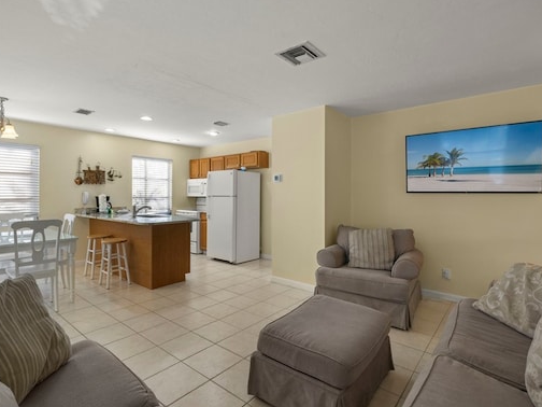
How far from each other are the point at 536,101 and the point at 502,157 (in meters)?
0.64

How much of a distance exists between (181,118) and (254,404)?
3945mm

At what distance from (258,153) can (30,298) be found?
188 inches

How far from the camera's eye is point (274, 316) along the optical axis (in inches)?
124

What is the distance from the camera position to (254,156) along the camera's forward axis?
5.85 m

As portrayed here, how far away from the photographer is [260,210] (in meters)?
6.05

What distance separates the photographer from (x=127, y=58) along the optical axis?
252 cm

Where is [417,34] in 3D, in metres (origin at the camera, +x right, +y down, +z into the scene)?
(1.09, -1.26, 2.23)

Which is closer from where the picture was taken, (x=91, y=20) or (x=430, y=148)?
(x=91, y=20)

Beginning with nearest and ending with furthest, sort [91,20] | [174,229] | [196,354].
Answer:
[91,20] < [196,354] < [174,229]

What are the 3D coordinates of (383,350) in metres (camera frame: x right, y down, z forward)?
(0.78, 1.03, 2.04)

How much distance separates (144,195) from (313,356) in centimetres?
570

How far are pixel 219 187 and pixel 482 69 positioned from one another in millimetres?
4171

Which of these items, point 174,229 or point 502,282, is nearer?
point 502,282

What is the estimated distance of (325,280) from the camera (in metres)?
3.32

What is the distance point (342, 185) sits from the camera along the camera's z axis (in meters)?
4.28

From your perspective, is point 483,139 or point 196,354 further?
point 483,139

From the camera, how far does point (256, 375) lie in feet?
6.02

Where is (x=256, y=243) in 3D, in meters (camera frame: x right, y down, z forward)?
(-0.32, 0.83, 5.90)

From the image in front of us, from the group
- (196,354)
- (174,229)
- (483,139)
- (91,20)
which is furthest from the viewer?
(174,229)

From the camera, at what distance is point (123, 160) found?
586cm

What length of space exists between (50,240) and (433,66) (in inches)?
174

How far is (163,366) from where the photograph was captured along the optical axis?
218cm
